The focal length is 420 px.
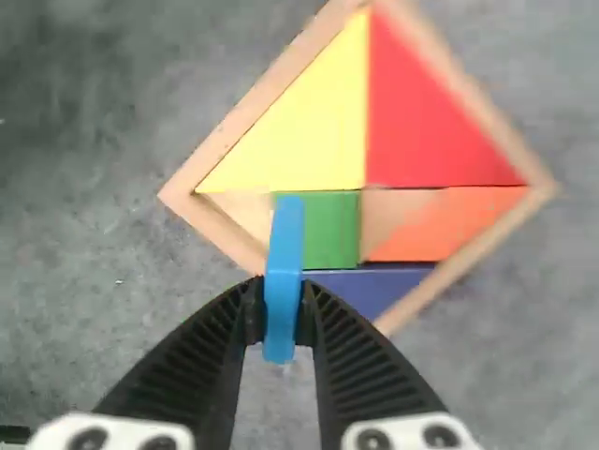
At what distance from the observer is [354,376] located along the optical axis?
9.0cm

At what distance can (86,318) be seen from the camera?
0.196m

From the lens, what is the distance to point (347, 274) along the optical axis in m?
0.187

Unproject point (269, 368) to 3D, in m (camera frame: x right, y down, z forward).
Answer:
(-0.013, 0.075, 0.213)

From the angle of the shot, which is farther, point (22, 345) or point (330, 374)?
point (22, 345)

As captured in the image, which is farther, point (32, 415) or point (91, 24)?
point (32, 415)

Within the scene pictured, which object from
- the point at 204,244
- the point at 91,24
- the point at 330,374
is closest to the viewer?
the point at 330,374

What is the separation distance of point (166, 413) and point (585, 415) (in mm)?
259

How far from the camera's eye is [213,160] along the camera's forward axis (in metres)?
0.168

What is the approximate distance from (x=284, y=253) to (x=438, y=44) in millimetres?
107

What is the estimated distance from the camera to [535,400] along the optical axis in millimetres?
233

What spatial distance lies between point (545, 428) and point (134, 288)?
0.776 ft

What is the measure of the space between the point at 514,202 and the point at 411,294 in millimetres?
59

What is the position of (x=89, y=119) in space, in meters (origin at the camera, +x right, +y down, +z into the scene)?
(-0.081, -0.039, 0.168)

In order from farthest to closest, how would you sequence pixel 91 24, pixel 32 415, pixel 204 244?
pixel 32 415 → pixel 204 244 → pixel 91 24

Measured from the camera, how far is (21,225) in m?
0.180

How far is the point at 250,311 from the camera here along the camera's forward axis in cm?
10.9

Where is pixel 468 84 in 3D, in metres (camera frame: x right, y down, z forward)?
(0.068, -0.052, 0.166)

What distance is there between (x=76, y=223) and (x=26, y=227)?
0.82 inches

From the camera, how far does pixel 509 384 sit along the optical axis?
8.97 inches

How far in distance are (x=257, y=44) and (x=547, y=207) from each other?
14.6 cm

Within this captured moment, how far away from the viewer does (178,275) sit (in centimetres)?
19.2

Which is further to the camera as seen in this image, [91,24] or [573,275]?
[573,275]
